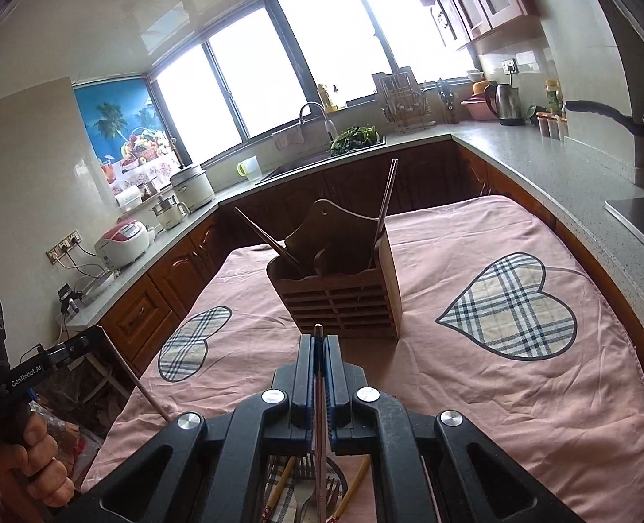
The spot at pixel (x=366, y=329) is how far from the camera (millimetres)? No need to be exact. Digits only. 348
Next: the spot at pixel (x=393, y=87) or the spot at pixel (x=535, y=164), which is closer to the camera? spot at pixel (x=535, y=164)
Say which is more distant from the camera: the spot at pixel (x=251, y=343) or the spot at pixel (x=212, y=396). spot at pixel (x=251, y=343)
Which is more close to camera, the spot at pixel (x=513, y=165) or the spot at pixel (x=219, y=163)? spot at pixel (x=513, y=165)
Between the spot at pixel (x=219, y=163) and the spot at pixel (x=212, y=396), what's the distance (millimetres)? No need to be exact. Digits only. 2135
